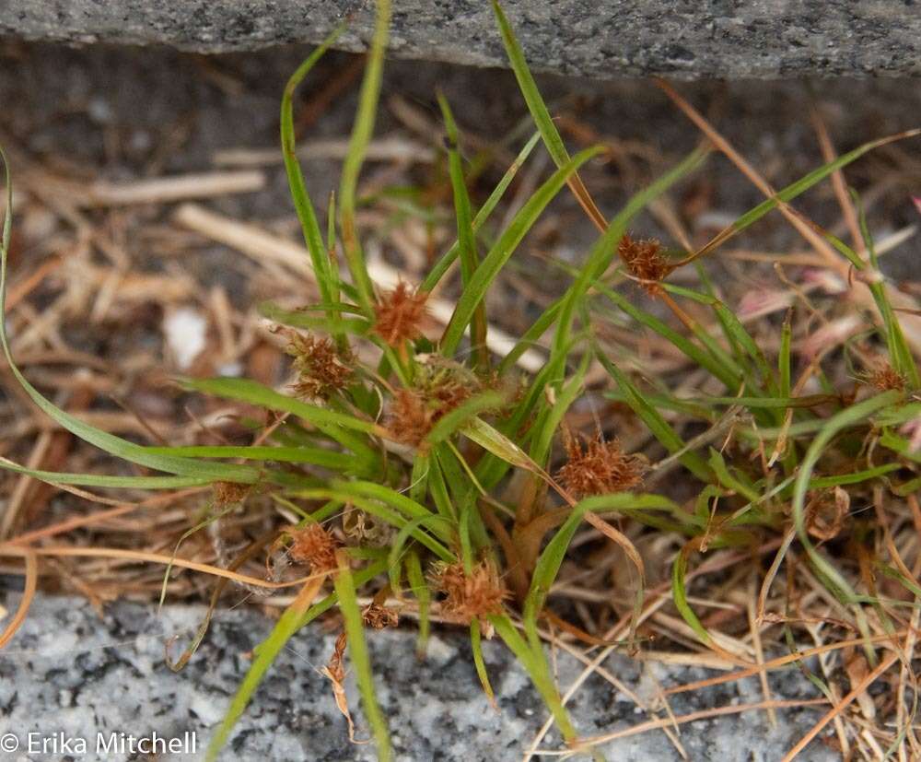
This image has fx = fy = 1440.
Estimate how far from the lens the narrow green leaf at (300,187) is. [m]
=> 0.162 m.
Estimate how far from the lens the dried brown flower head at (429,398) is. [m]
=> 0.156 m.
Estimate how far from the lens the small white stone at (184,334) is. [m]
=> 0.222 m.
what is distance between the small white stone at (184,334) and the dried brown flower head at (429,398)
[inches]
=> 3.1 in.
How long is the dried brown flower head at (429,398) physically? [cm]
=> 1.1 cm.
